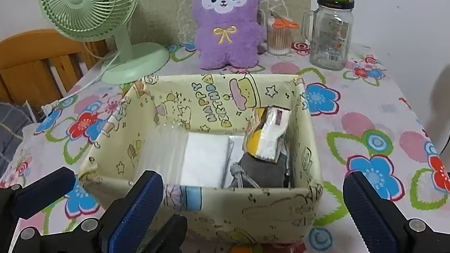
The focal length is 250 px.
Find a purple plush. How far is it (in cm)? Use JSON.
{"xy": [228, 18], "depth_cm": 43.9}
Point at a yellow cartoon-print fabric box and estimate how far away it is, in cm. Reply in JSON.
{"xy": [254, 208], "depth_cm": 15.6}
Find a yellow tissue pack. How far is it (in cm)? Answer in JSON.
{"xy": [266, 137], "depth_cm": 21.7}
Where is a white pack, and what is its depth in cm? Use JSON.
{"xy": [206, 160], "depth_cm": 26.1}
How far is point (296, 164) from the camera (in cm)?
21.2
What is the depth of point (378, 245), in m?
0.070
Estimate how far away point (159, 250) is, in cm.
8.9
